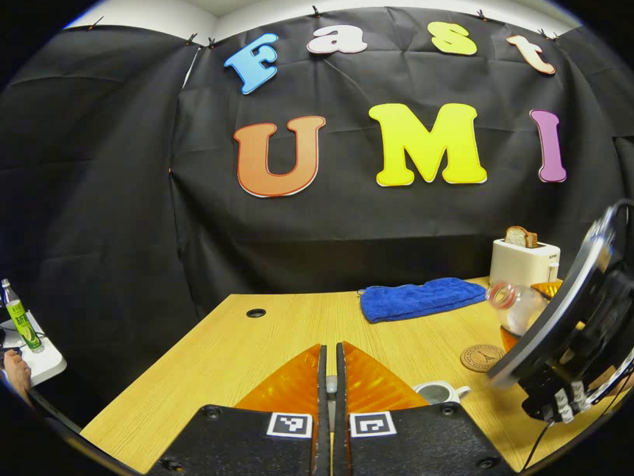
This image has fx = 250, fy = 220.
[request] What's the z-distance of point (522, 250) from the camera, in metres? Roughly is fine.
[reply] Estimated at 0.45 metres.
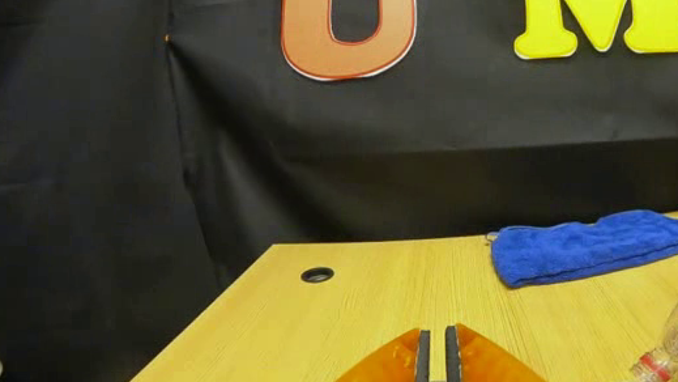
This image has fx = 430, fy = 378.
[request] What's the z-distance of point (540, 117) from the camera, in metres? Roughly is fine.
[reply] Estimated at 0.60 metres.
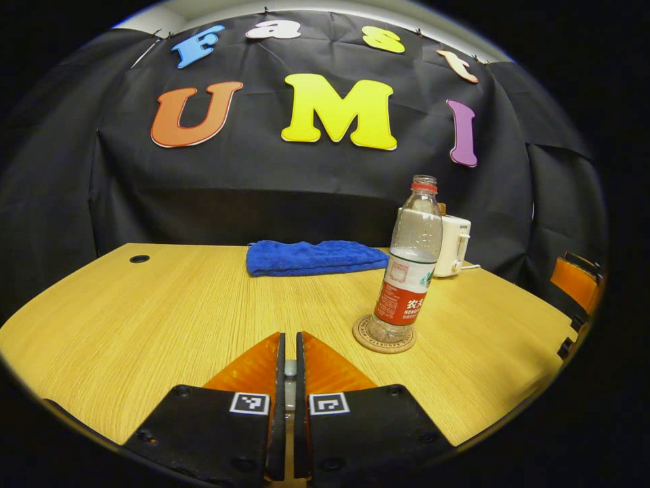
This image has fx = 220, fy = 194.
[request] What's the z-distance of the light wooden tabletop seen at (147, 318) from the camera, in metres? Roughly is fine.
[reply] Estimated at 0.19 metres.
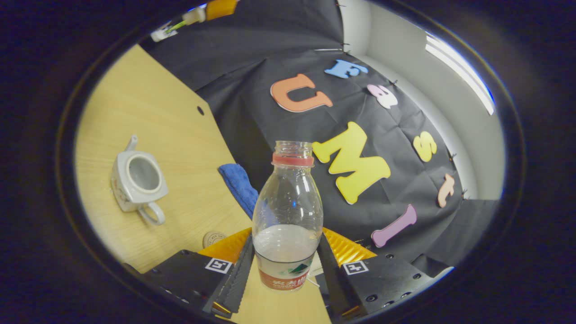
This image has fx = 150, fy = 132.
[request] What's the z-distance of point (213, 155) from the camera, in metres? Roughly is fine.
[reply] Estimated at 0.49 metres.
